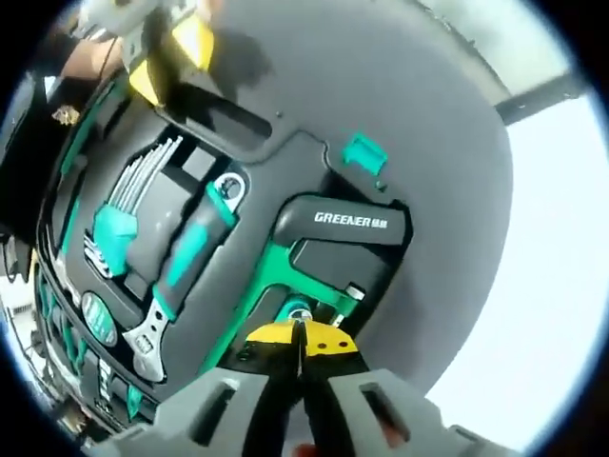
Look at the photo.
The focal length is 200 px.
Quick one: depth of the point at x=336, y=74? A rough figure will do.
~172 mm
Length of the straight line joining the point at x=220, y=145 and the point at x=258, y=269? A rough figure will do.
~87 mm
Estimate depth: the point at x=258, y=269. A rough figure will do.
~125 mm
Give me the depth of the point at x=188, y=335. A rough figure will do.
~113 mm
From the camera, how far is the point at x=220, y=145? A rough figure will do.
~119 mm
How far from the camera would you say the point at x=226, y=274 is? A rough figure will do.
~120 mm
